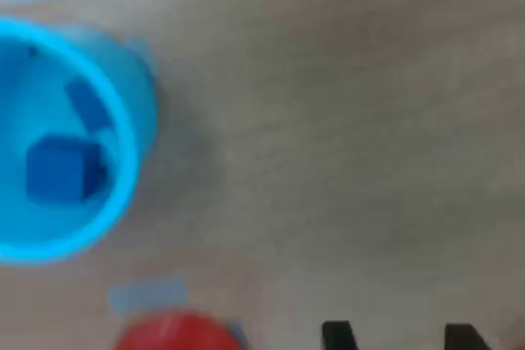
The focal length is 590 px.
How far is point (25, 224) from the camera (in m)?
0.262
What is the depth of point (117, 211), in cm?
23.7
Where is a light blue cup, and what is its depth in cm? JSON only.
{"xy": [22, 62], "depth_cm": 28.3}
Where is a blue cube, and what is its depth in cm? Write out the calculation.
Location: (63, 164)
Opposite edges: (26, 169), (102, 169)
Apparent size = 102 - 26 = 76 px
Physical size ~ 3.5 cm
Distance from the camera = focal length * physical size / apparent size = 590 * 3.5 / 76 = 27.2 cm
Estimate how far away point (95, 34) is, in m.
0.272
